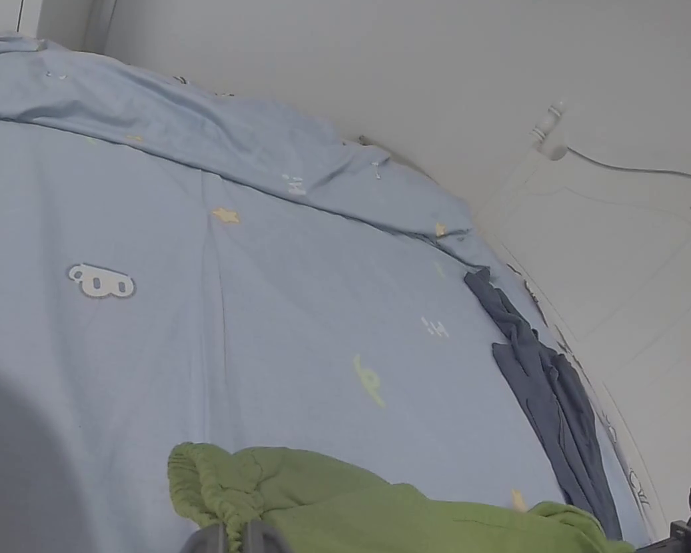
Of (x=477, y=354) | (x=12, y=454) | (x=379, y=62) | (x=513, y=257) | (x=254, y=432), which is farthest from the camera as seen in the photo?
(x=379, y=62)

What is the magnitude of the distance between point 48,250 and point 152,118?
314 millimetres

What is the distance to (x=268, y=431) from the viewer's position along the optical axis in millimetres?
203

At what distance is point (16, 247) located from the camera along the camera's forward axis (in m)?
0.182

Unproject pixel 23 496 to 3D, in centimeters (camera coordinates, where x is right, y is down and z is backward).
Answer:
(-13.8, 9.4, -8.6)

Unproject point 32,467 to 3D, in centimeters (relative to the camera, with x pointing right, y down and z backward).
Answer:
(-14.2, 8.5, -9.8)

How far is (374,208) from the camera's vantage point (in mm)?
642

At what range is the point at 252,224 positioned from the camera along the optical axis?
1.310 ft

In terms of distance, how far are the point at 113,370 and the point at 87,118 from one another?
39.6cm

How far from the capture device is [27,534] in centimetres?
7.6

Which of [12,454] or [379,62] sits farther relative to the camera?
[379,62]

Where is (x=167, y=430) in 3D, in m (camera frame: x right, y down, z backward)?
(-0.096, 0.084, -0.160)

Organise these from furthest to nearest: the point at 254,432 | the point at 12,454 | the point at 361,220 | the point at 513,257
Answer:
1. the point at 513,257
2. the point at 361,220
3. the point at 254,432
4. the point at 12,454

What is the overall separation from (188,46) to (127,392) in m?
1.442

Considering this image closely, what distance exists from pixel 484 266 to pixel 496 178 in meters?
0.655

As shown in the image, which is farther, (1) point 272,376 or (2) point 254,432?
(1) point 272,376

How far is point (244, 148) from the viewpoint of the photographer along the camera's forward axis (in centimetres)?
50.5

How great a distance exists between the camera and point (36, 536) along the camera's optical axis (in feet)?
0.257

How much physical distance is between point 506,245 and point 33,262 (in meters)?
1.316

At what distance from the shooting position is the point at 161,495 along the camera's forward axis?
13.1cm

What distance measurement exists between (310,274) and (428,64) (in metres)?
1.502

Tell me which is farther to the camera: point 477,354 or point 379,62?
point 379,62

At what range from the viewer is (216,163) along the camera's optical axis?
46.2 cm
